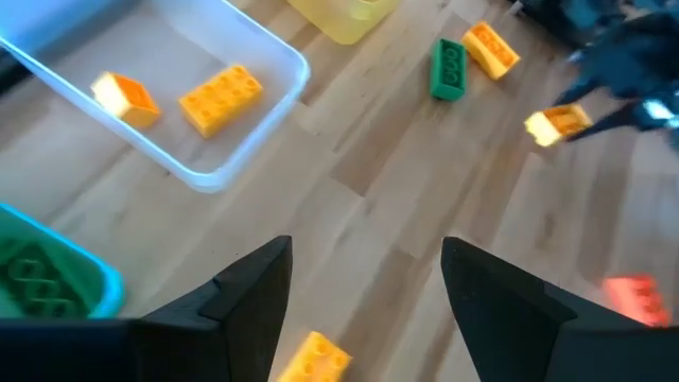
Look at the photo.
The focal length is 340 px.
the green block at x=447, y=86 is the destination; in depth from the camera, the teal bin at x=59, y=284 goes farther
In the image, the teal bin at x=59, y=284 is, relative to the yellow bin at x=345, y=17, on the left.
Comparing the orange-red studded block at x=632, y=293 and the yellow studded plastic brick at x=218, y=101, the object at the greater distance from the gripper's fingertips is the orange-red studded block.
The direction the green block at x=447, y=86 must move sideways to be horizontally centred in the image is left.
